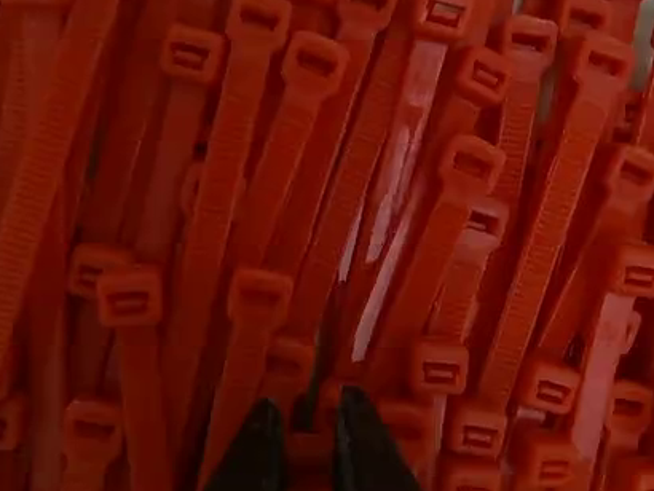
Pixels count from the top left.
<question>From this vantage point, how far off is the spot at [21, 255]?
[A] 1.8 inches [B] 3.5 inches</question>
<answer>[B]</answer>
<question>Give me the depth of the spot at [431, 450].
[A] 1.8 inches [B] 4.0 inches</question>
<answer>[B]</answer>
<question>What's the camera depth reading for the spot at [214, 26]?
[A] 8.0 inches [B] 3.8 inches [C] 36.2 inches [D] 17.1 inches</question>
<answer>[B]</answer>
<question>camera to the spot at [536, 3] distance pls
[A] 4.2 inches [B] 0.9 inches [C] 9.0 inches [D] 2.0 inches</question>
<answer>[A]</answer>
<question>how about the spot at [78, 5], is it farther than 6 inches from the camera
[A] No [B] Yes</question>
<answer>[A]</answer>
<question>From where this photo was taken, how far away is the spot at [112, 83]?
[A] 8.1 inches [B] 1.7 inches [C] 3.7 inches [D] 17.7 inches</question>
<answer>[C]</answer>
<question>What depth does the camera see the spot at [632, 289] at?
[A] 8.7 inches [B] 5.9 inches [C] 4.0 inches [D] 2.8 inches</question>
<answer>[C]</answer>
